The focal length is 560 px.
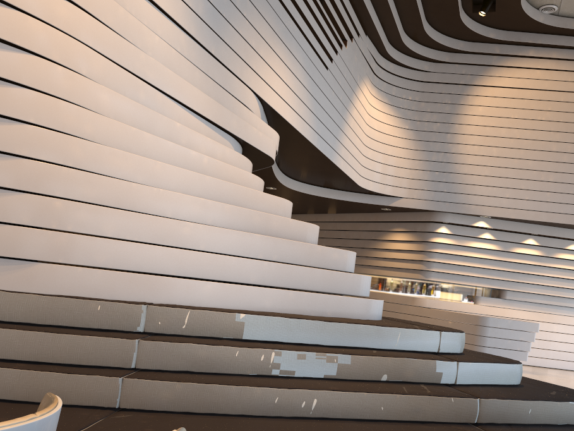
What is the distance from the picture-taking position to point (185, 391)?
2849 millimetres

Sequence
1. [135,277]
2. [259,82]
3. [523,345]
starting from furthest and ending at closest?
[523,345] > [259,82] > [135,277]

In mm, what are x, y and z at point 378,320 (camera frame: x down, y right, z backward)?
(817, 713, -4295)

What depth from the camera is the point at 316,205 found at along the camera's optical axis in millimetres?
11592

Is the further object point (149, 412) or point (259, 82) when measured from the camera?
point (259, 82)

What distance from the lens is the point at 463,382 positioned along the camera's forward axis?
3.86 metres

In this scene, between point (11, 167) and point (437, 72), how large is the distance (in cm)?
904

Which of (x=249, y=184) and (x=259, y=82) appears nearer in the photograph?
(x=249, y=184)

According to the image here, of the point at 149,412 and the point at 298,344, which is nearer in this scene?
the point at 149,412

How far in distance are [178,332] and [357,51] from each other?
6811 millimetres

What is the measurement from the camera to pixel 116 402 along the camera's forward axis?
2757 millimetres

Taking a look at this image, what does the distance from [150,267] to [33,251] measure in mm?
671

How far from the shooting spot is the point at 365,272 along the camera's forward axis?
11930mm

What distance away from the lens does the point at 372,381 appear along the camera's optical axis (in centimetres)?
357

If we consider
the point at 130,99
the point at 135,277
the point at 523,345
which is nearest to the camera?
the point at 135,277

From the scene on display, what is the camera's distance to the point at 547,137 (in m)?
10.2

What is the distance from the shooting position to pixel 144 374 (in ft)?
9.49

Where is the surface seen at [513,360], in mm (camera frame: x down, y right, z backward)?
(1140, 1784, -4344)

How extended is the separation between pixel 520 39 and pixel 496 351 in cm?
550

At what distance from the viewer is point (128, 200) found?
132 inches

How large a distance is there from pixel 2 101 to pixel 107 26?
884 millimetres

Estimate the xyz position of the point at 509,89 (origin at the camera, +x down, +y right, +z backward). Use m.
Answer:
(-2.25, 4.00, -10.40)

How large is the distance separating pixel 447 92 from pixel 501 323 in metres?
4.30
